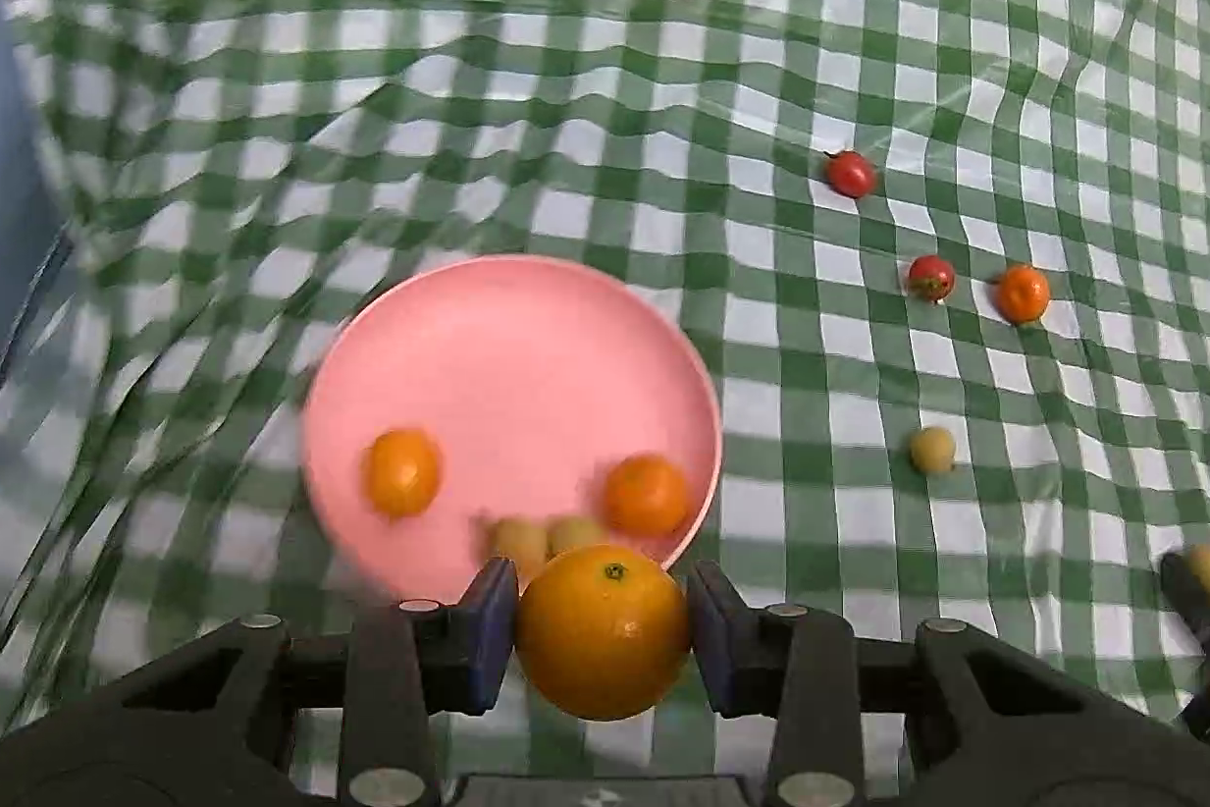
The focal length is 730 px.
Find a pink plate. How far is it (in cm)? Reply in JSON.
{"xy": [535, 369], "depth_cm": 37.7}
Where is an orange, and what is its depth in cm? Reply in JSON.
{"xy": [601, 622], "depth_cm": 12.5}
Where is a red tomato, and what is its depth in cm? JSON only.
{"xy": [851, 175], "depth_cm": 46.8}
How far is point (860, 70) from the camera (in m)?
0.493
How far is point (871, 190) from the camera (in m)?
0.485
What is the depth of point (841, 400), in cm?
39.6
